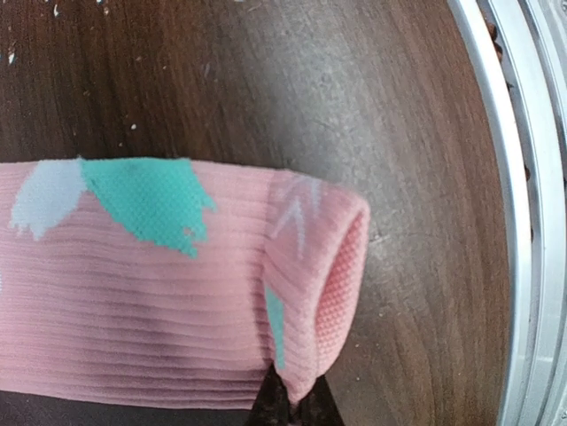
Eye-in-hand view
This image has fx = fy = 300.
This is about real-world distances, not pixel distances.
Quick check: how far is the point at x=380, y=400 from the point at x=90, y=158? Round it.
about 14 centimetres

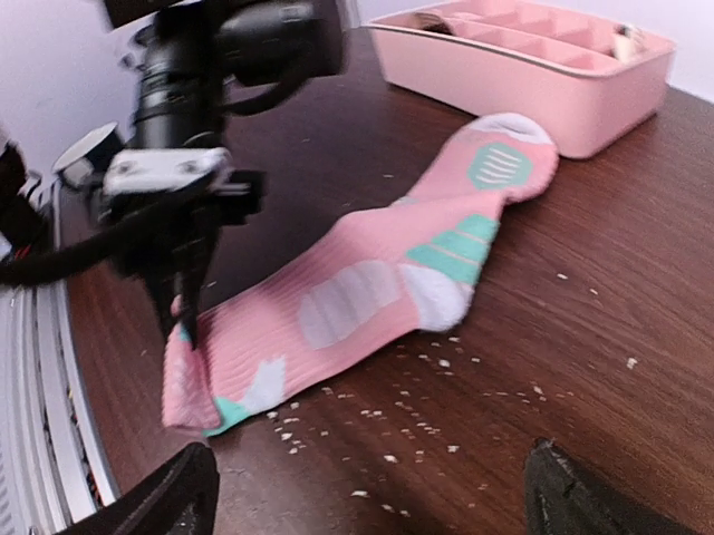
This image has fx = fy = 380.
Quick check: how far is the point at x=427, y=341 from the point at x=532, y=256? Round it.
about 9 centimetres

